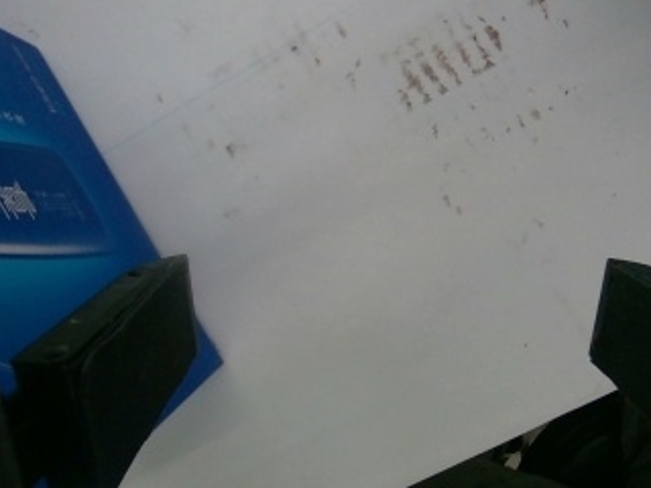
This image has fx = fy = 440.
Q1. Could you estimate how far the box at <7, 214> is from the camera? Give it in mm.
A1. 200

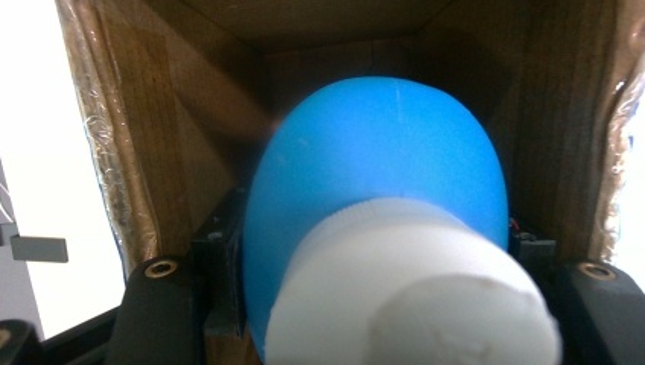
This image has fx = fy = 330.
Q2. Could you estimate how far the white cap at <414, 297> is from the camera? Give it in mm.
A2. 49

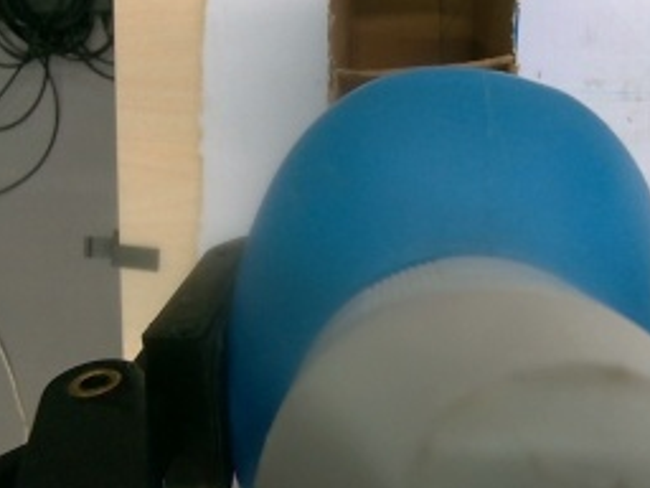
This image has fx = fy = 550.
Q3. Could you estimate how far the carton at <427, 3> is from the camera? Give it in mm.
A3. 433

